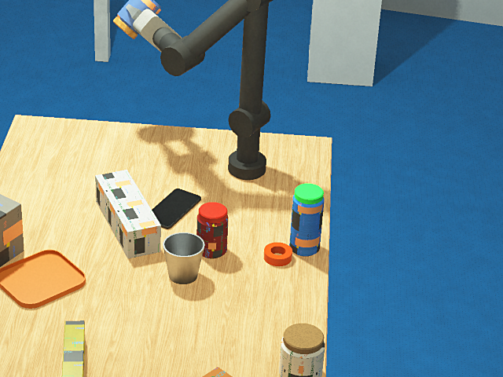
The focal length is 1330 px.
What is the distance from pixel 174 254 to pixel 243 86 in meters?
0.468

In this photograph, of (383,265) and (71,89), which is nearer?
(383,265)

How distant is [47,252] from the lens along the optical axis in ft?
9.050

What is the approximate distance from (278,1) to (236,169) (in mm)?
2901

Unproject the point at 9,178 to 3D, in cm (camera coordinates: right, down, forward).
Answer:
(-54.7, -2.2, 299.1)

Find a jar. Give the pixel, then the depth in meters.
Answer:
[302,351], 2.409 meters

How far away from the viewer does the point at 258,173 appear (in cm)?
302.8

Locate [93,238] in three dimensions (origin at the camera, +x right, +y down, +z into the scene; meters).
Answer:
(-0.336, 0.106, 2.817)

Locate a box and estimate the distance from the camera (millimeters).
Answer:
(128, 214), 2776 millimeters

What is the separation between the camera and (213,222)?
2.721 meters

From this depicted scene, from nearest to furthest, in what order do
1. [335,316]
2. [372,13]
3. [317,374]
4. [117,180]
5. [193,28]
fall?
1. [317,374]
2. [117,180]
3. [335,316]
4. [372,13]
5. [193,28]

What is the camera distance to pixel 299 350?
2.409 meters

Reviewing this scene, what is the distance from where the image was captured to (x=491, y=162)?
478.6cm

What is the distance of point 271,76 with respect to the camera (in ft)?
17.213

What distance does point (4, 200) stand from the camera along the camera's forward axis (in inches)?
106.60

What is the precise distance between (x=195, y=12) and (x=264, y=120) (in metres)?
2.793

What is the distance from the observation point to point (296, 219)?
9.018ft

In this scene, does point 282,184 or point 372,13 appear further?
point 372,13

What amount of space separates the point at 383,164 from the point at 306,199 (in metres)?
2.065
